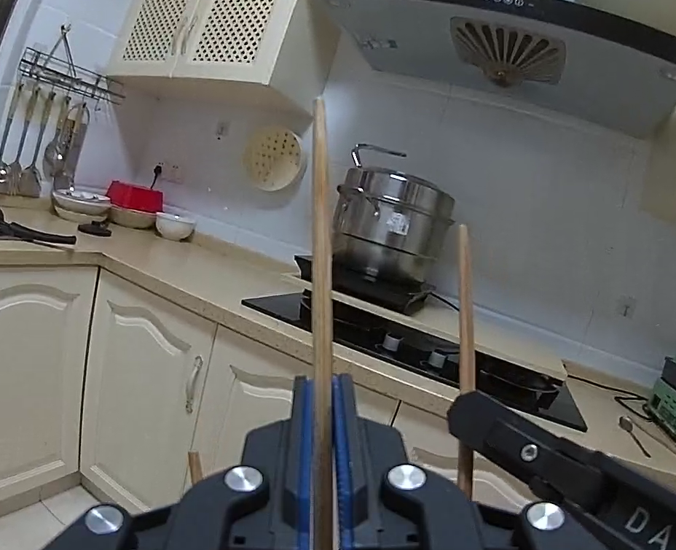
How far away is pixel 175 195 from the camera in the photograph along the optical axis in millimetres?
1672

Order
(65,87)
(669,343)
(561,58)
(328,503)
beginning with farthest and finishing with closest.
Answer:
(65,87), (669,343), (561,58), (328,503)

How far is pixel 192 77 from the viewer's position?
4.145ft

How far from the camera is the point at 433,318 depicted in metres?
1.01

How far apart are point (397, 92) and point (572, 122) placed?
22.05 inches

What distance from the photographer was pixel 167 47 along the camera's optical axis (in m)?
1.30

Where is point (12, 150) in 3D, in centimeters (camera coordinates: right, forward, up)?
(-108.6, 117.0, 42.1)

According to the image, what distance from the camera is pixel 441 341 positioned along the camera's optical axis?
0.90 meters

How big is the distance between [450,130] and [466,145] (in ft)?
0.22

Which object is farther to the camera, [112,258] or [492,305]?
[492,305]

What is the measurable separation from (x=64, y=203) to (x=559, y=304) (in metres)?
1.61

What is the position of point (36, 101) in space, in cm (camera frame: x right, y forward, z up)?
(-101.6, 119.0, 59.6)

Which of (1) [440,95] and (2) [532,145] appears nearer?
(2) [532,145]

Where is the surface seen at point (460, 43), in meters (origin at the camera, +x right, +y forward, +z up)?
(0.322, 1.019, 0.595)

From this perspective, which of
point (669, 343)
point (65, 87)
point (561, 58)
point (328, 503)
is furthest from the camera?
point (65, 87)

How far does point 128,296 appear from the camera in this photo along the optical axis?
3.324ft

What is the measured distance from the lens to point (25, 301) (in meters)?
0.85

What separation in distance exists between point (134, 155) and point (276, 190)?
714 mm

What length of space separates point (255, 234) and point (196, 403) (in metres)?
0.74

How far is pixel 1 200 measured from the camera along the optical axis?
1126 millimetres

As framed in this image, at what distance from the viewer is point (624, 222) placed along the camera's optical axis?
1.11 meters

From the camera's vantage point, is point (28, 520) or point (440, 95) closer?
point (28, 520)

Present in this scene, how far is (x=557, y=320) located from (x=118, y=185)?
1575 millimetres
